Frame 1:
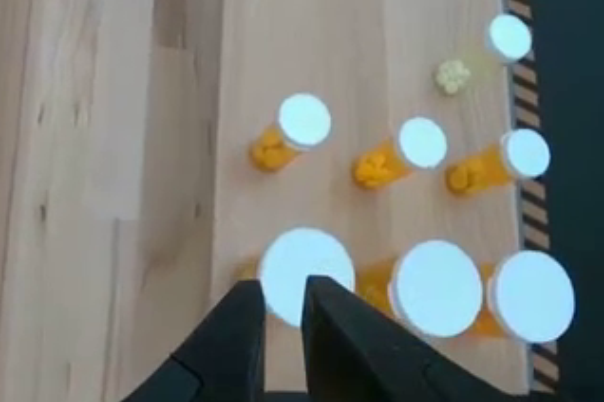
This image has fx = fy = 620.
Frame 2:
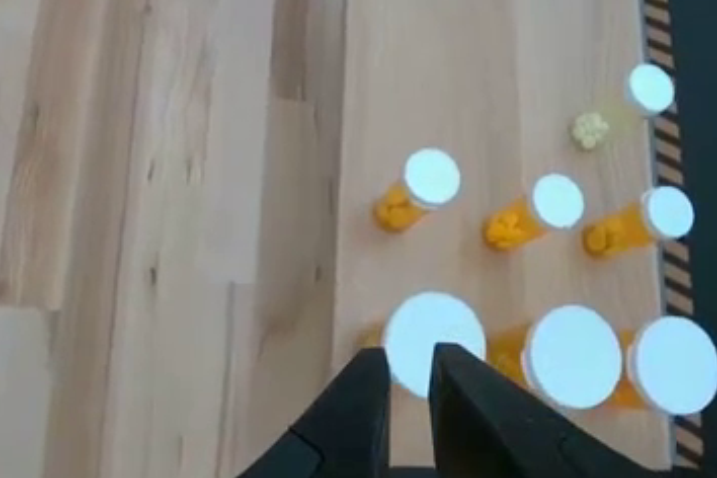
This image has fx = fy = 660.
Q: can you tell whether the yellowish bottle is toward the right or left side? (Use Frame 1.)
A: Right.
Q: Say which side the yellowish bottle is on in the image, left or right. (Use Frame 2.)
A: Right.
